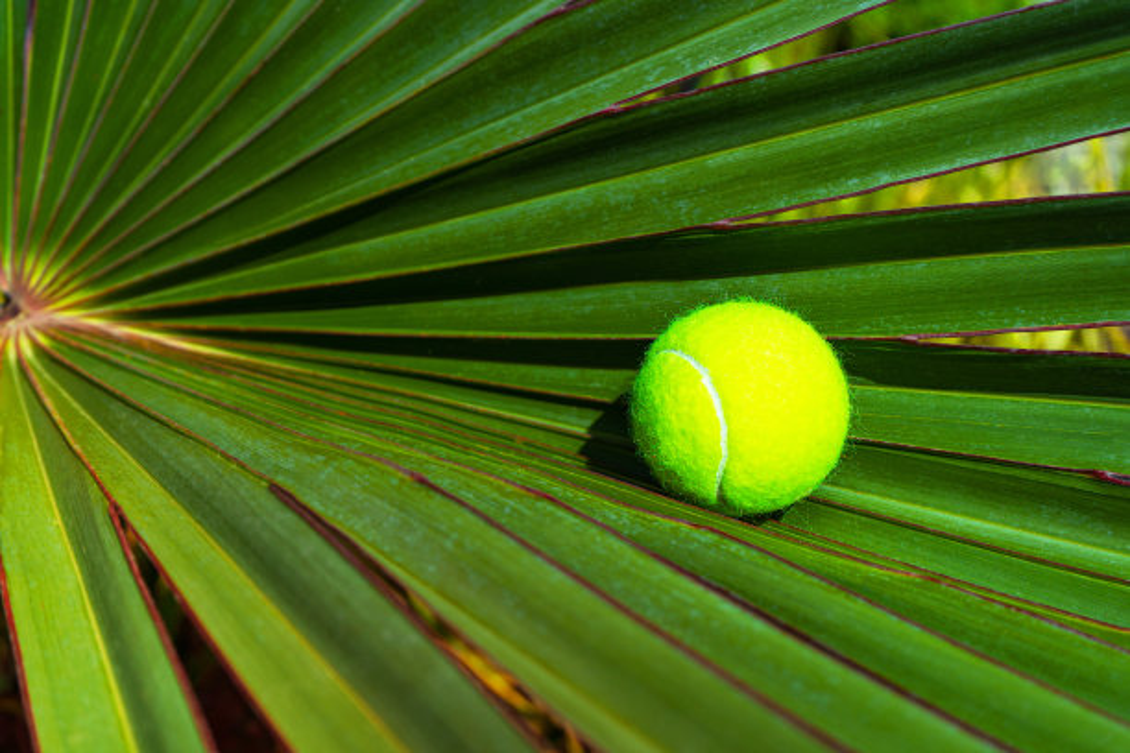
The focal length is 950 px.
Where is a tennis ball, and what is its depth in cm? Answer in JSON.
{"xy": [741, 408], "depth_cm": 29.3}
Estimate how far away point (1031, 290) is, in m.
0.285
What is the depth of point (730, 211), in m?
0.300
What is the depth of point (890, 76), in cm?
28.2
